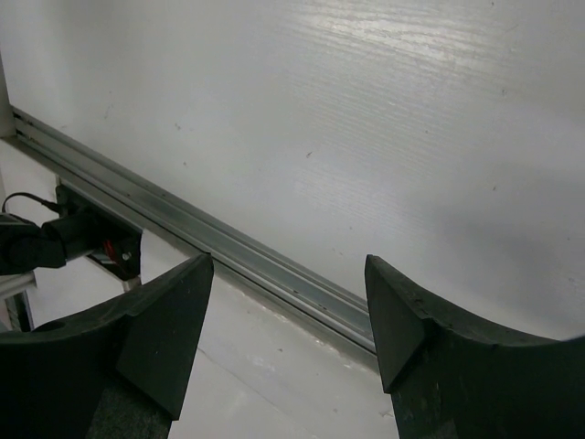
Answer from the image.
**Question:** How far is the metal rail at (122, 192) in front of your fingers, counting only the direction they point, in cm? Number only.
**Answer:** 25.8

**Question:** what sideways move puts the gripper in line with the metal rail at (122, 192), in cm? Number only. Use signs: + is right.
**Answer:** -24.0

